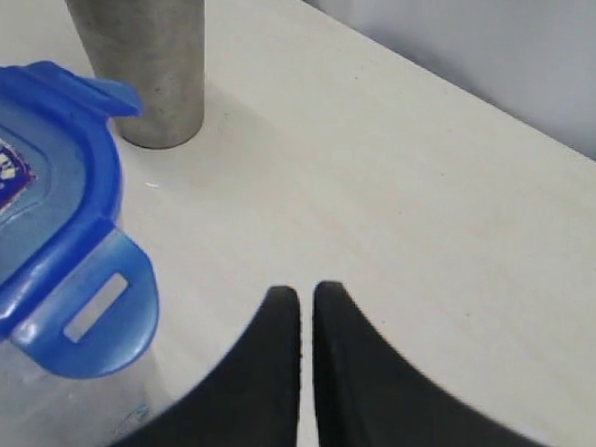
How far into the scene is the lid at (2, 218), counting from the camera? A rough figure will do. 13 centimetres
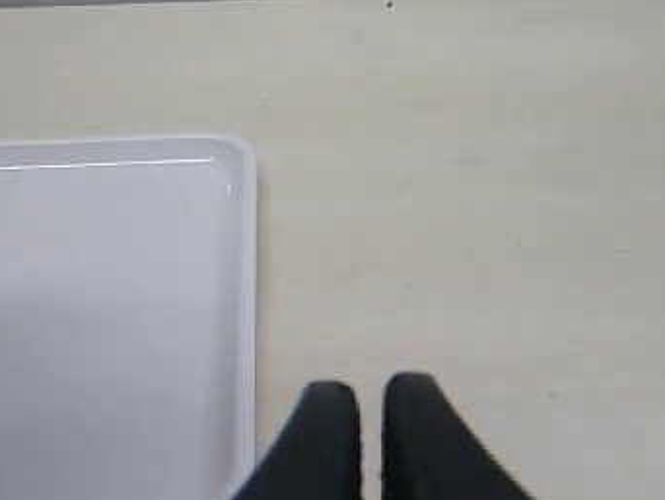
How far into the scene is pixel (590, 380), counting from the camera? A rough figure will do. 38 centimetres
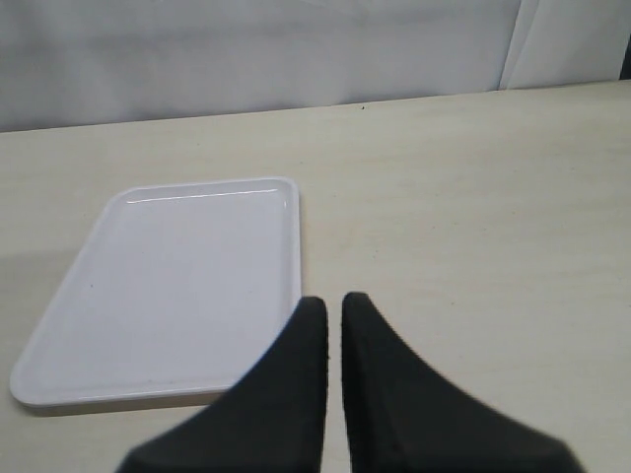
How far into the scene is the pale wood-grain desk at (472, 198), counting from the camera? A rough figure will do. 48 centimetres
